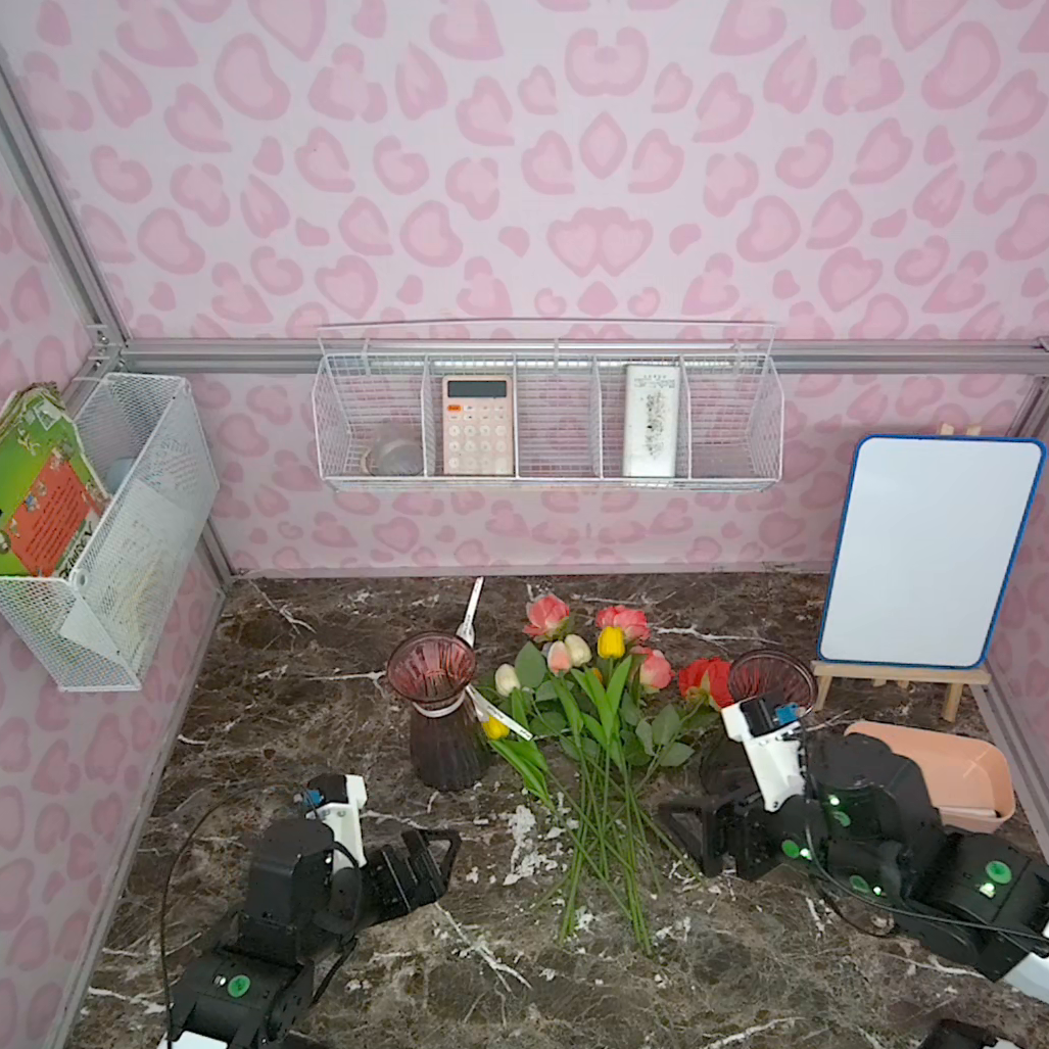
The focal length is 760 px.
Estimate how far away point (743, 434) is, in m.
1.036
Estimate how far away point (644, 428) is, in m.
0.947
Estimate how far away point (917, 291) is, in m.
0.932
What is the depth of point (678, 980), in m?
0.835
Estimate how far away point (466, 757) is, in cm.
93.6
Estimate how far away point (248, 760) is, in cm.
101.8
